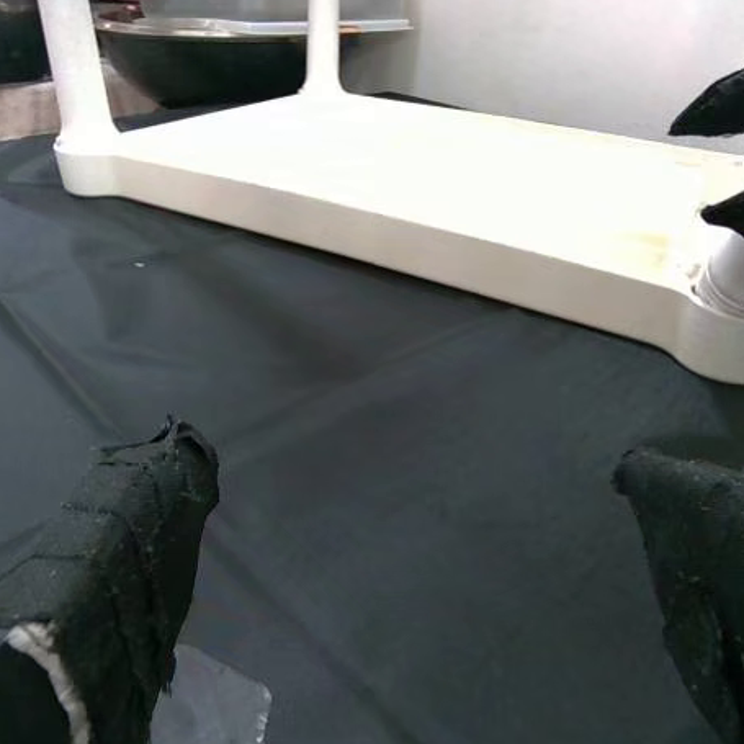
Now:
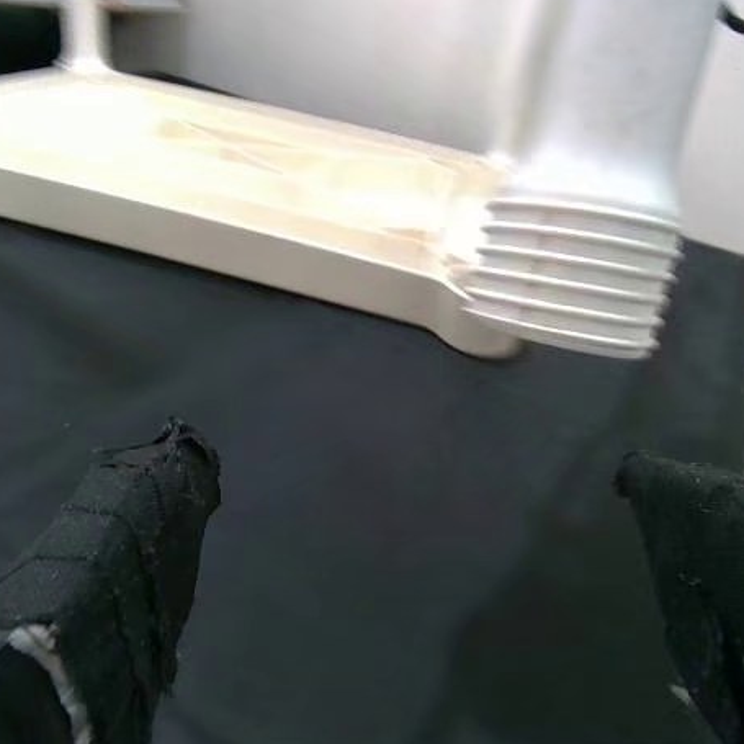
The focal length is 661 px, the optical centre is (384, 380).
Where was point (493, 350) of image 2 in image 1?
[736, 372]
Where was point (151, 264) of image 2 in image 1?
[362, 268]
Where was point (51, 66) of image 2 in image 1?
[297, 92]
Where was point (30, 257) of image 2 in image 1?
[254, 261]
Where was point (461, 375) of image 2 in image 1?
[695, 399]
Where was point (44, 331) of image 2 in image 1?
[258, 329]
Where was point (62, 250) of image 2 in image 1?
[283, 255]
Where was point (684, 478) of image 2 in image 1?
on the gripper
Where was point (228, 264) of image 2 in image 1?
[437, 269]
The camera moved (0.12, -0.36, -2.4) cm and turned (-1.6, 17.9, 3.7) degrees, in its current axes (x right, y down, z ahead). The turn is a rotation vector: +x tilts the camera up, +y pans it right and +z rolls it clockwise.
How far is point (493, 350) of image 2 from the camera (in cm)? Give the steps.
In image 1: (736, 372)
Lens distortion: small
Without the rotation = (736, 372) rotated by (1.6, -17.9, -3.7) degrees = (501, 341)
Shift in y = 341 - 350 = -9 px, too small to triangulate
Estimated depth ≈ 37.7 cm
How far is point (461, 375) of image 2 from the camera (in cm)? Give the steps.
In image 1: (695, 399)
Lens distortion: small
Without the rotation = (695, 399) rotated by (1.6, -17.9, -3.7) degrees = (469, 368)
Shift in x = 469 - 461 = 8 px, too small to triangulate
Estimated depth ≈ 35.6 cm
